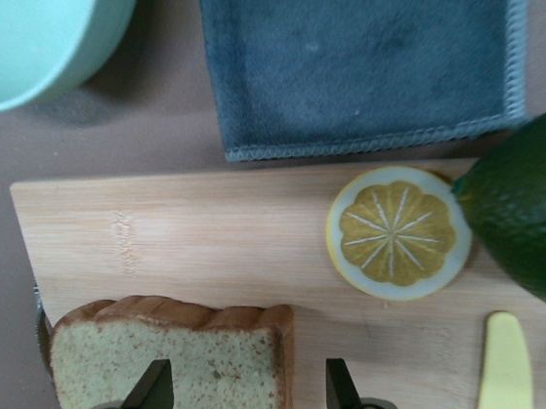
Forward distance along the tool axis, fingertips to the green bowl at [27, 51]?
roughly 1.1in
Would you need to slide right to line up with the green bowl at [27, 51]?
no
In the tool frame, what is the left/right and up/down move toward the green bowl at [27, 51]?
4.1in left / 5.6in up
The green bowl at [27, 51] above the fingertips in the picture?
yes
